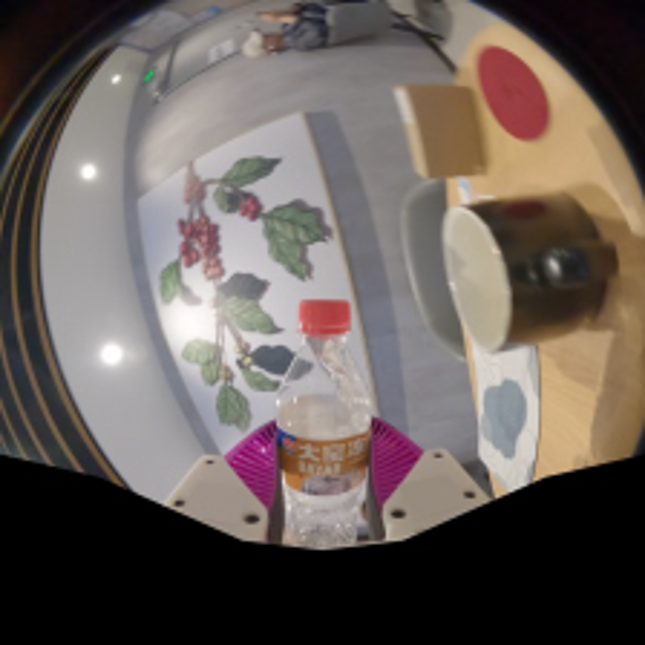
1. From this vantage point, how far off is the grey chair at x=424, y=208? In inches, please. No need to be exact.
31
